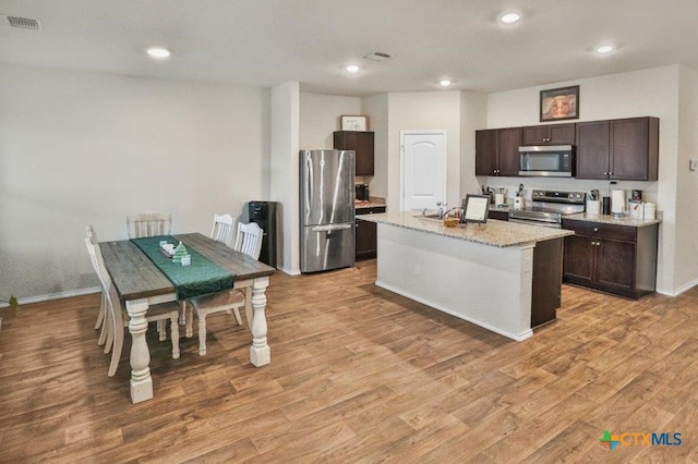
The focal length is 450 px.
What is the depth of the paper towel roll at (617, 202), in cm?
516.0
